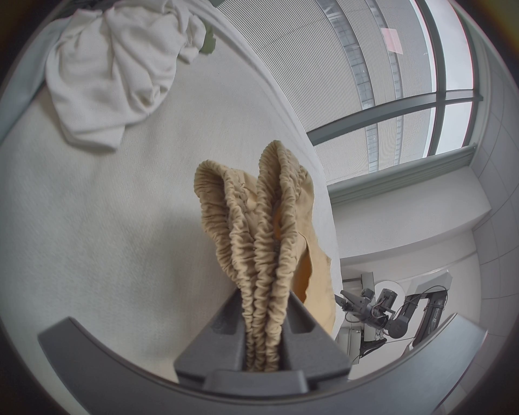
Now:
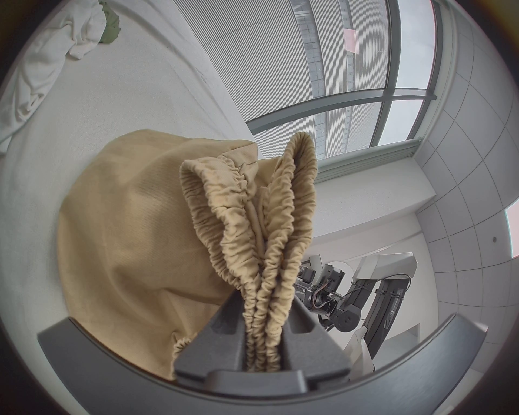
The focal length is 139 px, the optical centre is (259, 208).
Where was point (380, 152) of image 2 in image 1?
[436, 162]
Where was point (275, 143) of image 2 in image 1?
[333, 155]
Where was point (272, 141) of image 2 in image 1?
[330, 153]
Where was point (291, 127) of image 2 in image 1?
[346, 139]
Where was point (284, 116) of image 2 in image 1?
[340, 129]
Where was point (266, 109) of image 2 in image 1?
[321, 123]
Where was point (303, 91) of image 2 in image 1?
[356, 103]
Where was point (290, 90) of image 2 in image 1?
[343, 103]
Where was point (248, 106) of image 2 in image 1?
[304, 121]
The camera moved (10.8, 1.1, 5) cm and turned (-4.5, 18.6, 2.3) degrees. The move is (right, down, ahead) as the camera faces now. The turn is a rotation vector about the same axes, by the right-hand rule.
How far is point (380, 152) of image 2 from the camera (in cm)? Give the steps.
Same point in image 1: (436, 162)
Lens distortion: too large to triangulate
Estimated depth ≈ 146.3 cm
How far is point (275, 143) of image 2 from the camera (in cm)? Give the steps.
Same point in image 1: (333, 155)
Lens distortion: too large to triangulate
Estimated depth ≈ 138.3 cm
